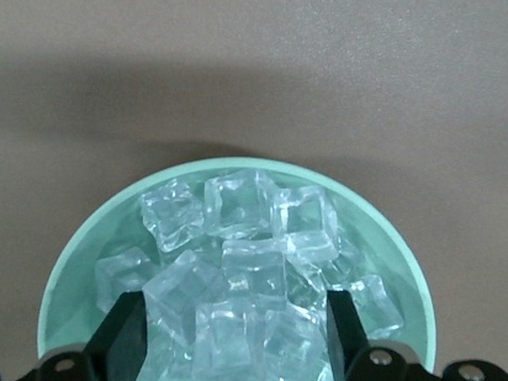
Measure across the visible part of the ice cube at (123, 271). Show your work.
Real size ≈ 2.2 cm
Endpoints: (97, 289), (146, 257)
Size in pixels = √((146 - 97)² + (289 - 257)²) = 59 px
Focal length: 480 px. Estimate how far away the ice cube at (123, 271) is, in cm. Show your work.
Depth = focal length × real size / size in pixels = 480 × 2.2 / 59 = 17.9 cm
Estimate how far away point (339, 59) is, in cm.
19.4
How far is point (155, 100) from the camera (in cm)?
19.6
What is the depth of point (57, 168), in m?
0.20
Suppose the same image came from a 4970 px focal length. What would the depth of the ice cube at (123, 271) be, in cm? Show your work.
Depth = focal length × real size / size in pixels = 4970 × 2.2 / 59 = 185.3 cm
